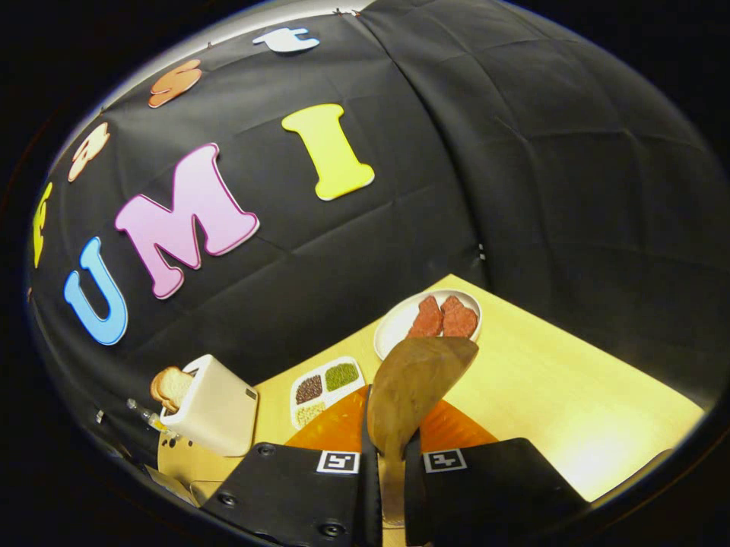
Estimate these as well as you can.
Input: How far away does the point at (228, 317) sit from the point where this was shot (millimeters)?
Output: 538 millimetres
Input: What's the distance from my viewpoint to the point at (429, 391) (millimeters)?
Output: 86 millimetres
Input: Which of these is closer to the viewer: the point at (588, 345) or the point at (561, 172)?
Output: The point at (588, 345)
Input: Measure the point at (429, 391) to the point at (270, 247), straight line. Use millimeters.
Output: 539 millimetres
Input: Please tell me the depth of the point at (270, 247) as seen from the camera. Use millimeters.
Output: 547 millimetres
Input: Tell me the distance between the camera and the point at (496, 331). Use millimeters.
Output: 336 millimetres
Input: What's the distance to the point at (474, 118) from the camera position (millimeters)?
Output: 505 millimetres
Input: Give me the direct distance from the point at (474, 118) to the point at (561, 172). Use millimeters.
Output: 296 millimetres
